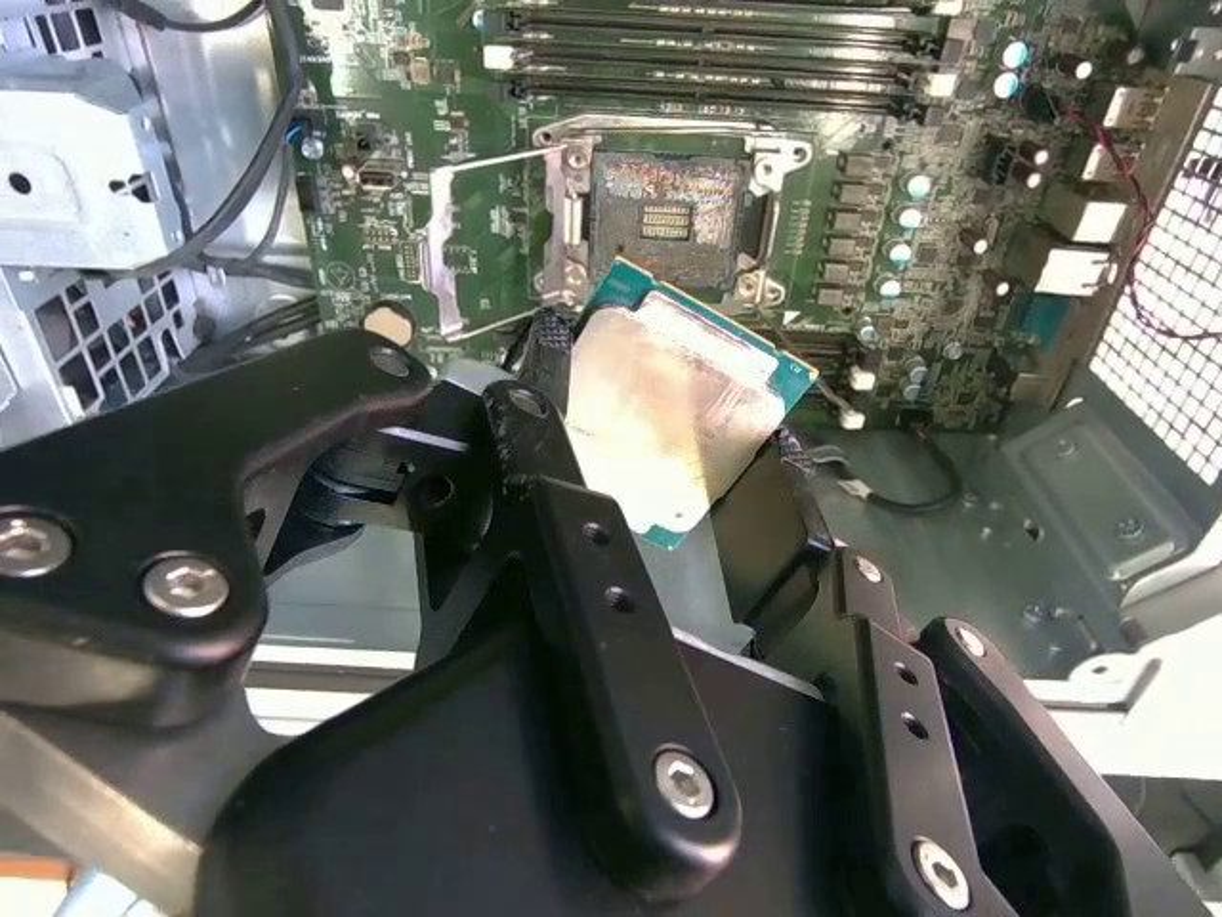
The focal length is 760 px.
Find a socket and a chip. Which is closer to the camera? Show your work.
Socket: pixel (665, 211), depth ≈ 29.0 cm
Chip: pixel (669, 421), depth ≈ 14.2 cm
Compare the depths: 14.2 < 29.0
Closer: chip
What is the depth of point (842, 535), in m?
0.297
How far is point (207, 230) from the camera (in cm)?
23.9
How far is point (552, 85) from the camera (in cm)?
26.6
